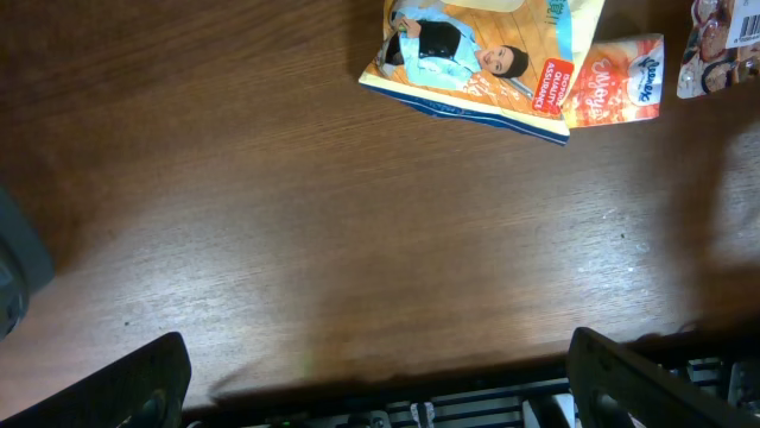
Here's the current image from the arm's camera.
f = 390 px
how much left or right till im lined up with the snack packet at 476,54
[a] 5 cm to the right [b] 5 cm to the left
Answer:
a
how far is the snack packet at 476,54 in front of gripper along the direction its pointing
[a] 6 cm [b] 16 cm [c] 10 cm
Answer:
b
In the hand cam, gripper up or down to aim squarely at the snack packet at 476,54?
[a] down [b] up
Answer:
b
